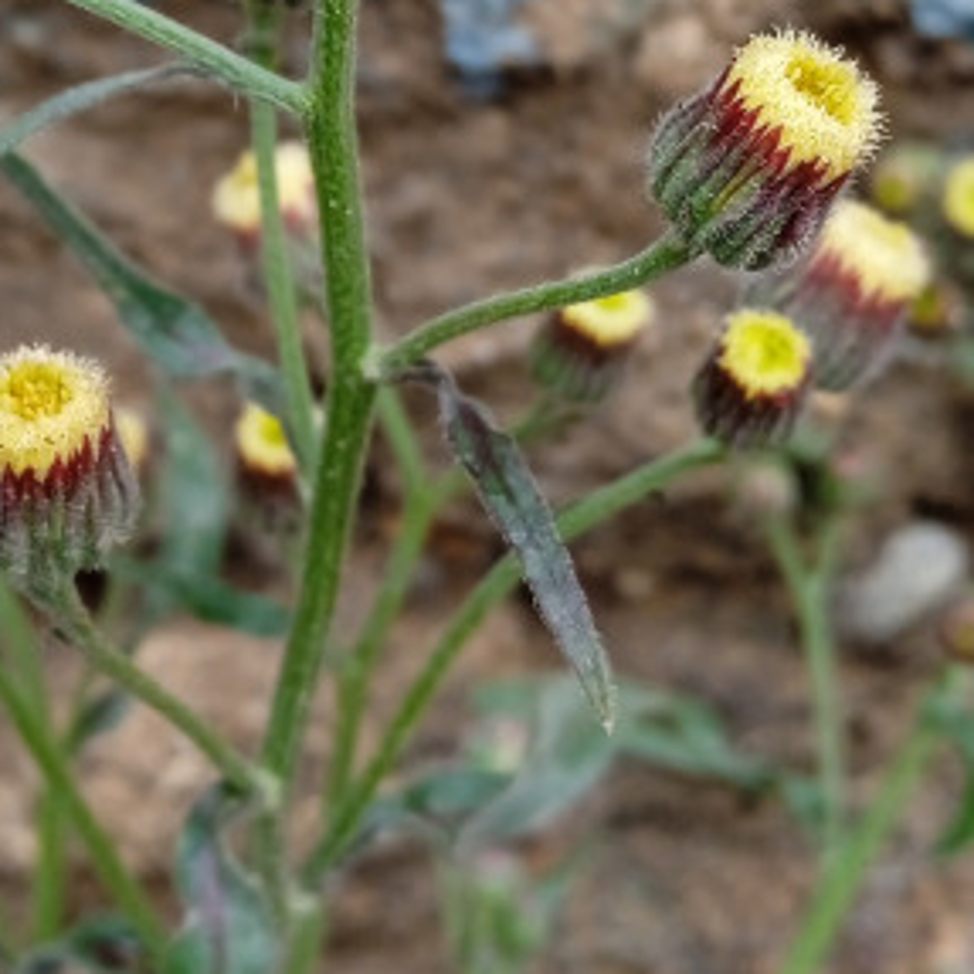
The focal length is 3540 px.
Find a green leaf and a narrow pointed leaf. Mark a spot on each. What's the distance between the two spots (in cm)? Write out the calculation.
Green leaf: pixel (130, 283), depth ≈ 12.7 cm
Narrow pointed leaf: pixel (527, 534), depth ≈ 10.9 cm
Difference in the image plane ≈ 1.5 cm
Depth difference = 12.7 - 10.9 = 1.8 cm
Distance = √(difference in the image plane² + depth difference²) = √(1.5² + 1.8²) = 2.3 cm
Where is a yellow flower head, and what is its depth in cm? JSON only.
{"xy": [39, 470], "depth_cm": 11.7}
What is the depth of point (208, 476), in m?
0.153
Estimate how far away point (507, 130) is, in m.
0.168
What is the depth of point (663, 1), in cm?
16.4
